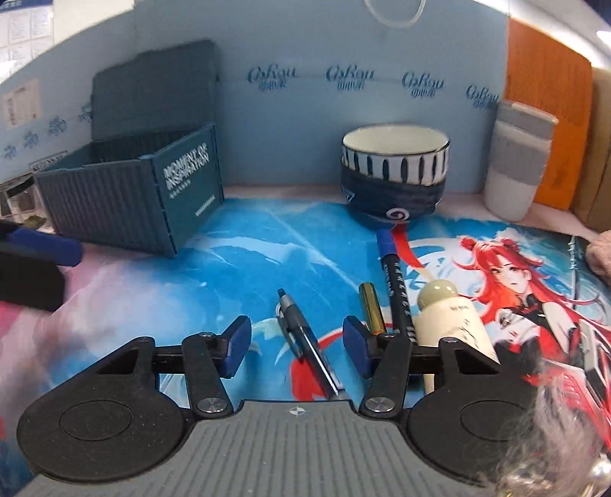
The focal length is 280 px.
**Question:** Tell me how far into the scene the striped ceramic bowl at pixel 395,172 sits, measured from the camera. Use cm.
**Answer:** Looks like 22.2 cm.

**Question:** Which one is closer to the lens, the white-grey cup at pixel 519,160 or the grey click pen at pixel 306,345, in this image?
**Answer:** Should be the grey click pen.

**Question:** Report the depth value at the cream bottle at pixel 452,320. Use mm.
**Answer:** 131 mm or so.

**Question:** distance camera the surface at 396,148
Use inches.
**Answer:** 11.2 in from the camera.

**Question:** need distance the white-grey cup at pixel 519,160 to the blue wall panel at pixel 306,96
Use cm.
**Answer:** I'd say 25.4 cm.

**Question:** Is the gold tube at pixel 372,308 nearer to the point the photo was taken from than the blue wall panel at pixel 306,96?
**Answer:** yes

